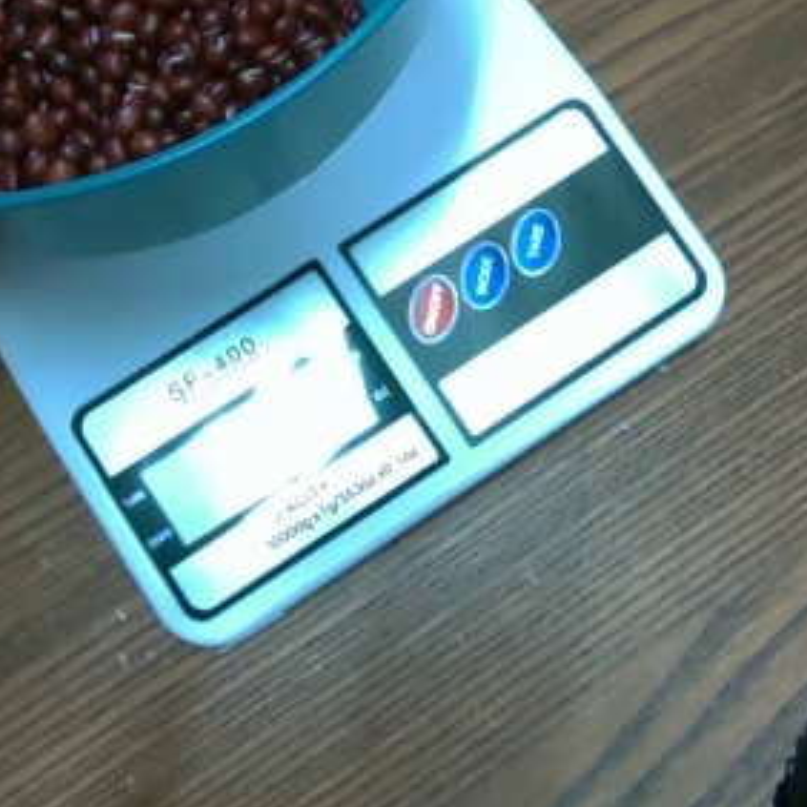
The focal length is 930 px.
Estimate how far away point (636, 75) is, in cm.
24.2
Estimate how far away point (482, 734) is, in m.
0.21
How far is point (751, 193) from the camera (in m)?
0.23
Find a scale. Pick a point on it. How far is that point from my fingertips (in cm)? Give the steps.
Where the fingertips would meet: pixel (358, 747), depth ≈ 9.5 cm
Scale: pixel (290, 373), depth ≈ 21.2 cm
Forward = object depth - fingertip depth = 21.2 - 9.5 = 11.7 cm
Right of the fingertips ≈ -1.7 cm
Down from the fingertips ≈ -4.4 cm
Straight-line distance = √(forward² + right² + down²) = √(11.7² + (-1.7)² + (-4.4)²) = 12.6 cm
